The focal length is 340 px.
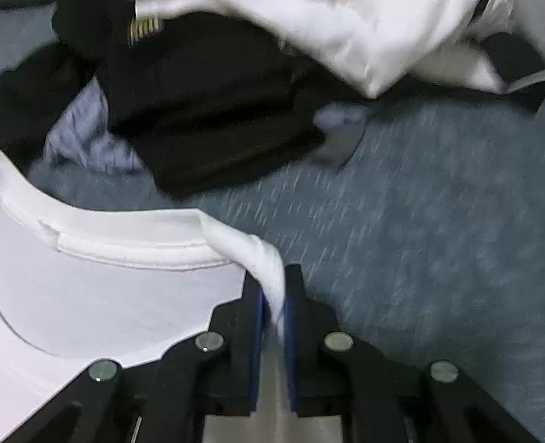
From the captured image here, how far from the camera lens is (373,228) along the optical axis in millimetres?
189

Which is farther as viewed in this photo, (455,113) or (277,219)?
(455,113)

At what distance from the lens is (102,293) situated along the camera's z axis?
150 millimetres

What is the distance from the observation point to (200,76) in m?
0.208

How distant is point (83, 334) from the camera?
141mm

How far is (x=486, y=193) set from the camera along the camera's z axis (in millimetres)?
194

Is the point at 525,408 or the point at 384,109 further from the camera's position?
the point at 384,109

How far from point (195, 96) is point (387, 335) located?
181mm

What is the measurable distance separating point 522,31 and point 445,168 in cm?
16.9

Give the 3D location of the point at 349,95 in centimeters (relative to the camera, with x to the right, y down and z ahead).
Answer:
(5.4, -8.8, 22.7)

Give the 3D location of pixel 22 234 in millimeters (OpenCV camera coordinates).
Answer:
(-151, 12, 169)

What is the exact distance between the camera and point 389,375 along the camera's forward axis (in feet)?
0.223

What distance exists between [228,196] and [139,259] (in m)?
0.073

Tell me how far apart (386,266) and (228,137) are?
0.120 meters

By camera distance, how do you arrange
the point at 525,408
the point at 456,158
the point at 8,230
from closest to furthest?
the point at 525,408
the point at 8,230
the point at 456,158

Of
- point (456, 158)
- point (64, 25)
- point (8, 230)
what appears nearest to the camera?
point (8, 230)

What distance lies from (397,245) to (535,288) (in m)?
0.093

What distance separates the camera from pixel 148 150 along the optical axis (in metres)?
0.220

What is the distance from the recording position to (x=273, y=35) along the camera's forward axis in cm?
19.8

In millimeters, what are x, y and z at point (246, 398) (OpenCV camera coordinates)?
(-6, 38, 67)

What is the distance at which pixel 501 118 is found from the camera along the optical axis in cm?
22.9

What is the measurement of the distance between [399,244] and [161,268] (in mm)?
125
